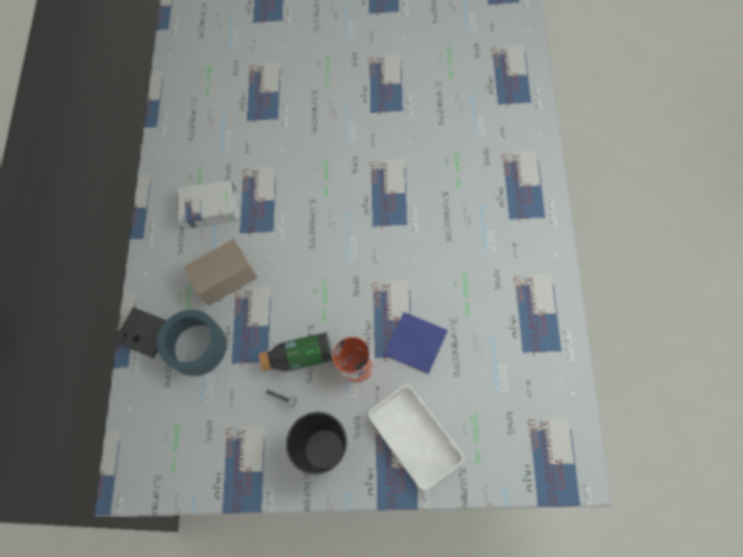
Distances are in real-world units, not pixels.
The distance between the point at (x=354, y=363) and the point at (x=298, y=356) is 9.5 centimetres.
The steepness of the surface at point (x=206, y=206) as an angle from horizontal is 0°.
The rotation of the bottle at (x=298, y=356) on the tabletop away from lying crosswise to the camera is 12°.
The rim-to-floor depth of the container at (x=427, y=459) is 2.5 centimetres.
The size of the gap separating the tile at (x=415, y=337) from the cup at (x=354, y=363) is 2.0 centimetres.
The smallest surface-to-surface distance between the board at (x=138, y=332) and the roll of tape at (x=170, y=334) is 0.9 centimetres.
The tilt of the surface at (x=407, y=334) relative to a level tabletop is 0°.
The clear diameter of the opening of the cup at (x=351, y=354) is 5.5 centimetres.
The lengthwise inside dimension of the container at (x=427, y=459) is 14.1 centimetres.
